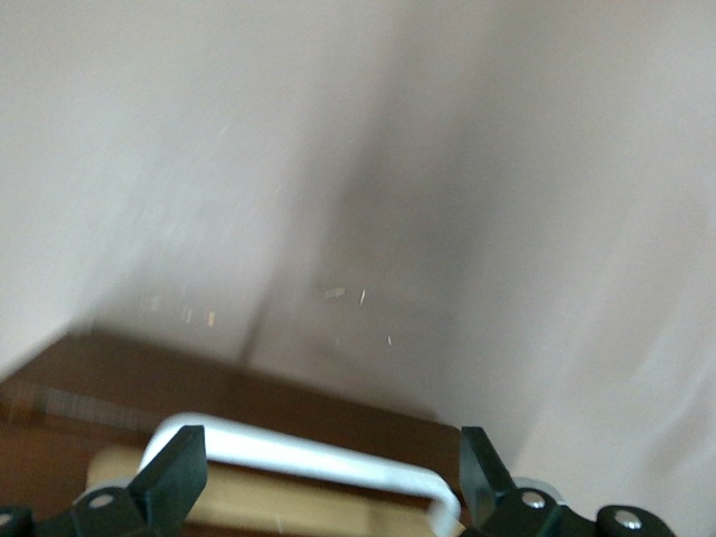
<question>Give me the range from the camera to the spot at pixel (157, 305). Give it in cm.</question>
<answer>33.6</answer>
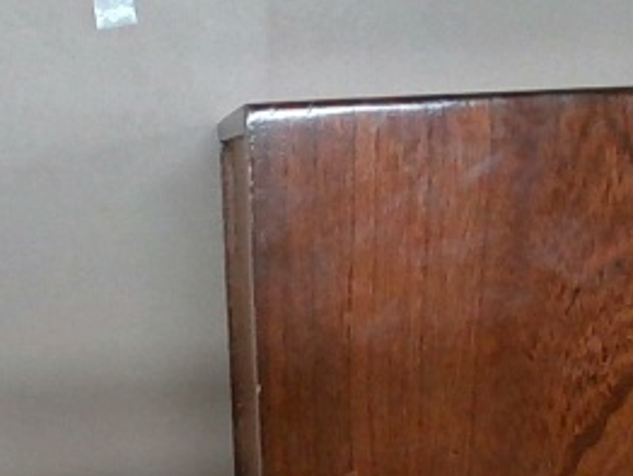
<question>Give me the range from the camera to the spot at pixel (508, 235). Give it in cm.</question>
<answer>38.6</answer>
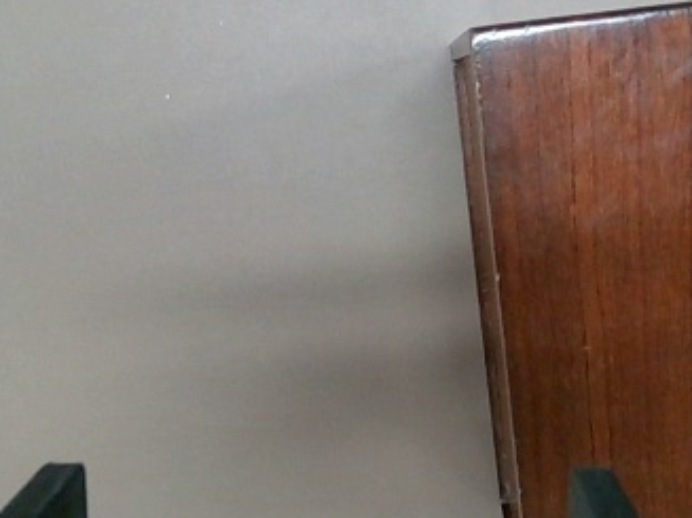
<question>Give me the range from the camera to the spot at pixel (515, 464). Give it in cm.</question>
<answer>39.8</answer>
